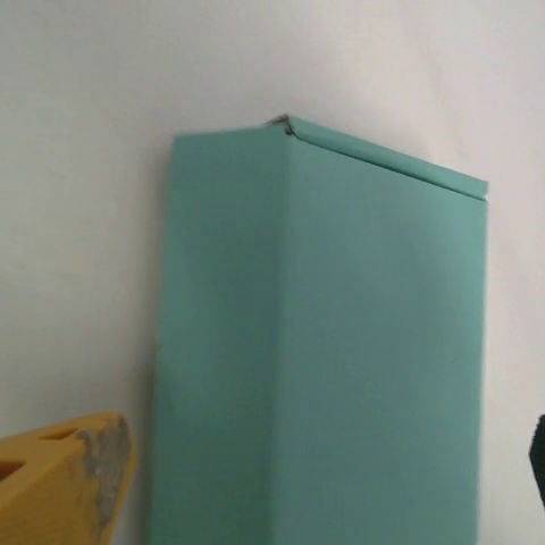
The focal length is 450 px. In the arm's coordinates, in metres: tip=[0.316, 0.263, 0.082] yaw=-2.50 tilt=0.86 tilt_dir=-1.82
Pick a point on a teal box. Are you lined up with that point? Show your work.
Teal box: pixel (270, 457)
Going straight down, the gripper lands at: (282, 421)
Gap right in the picture ≈ -0.004 m
Gap up in the picture ≈ -0.008 m
Picture right, in the arm's axes = (cos(yaw), sin(yaw)) = (cos(-2.50), sin(-2.50)) = (-0.801, -0.598)
Picture up, in the arm's axes = (-sin(yaw), cos(yaw)) = (0.598, -0.801)
Move = gap right * picture right + gap up * picture up = -0.004 * (-0.801, -0.598) + (-0.008) * (0.598, -0.801) = (-0.002, 0.009) m
Target = tip + move = (0.316, 0.263) + (-0.002, 0.009) = (0.314, 0.272) m
Length of the move = sqrt((-0.002)^2 + 0.009^2) = 0.009 m
Lined up (within 0.02 m)? 0.009 < 0.02, so yes
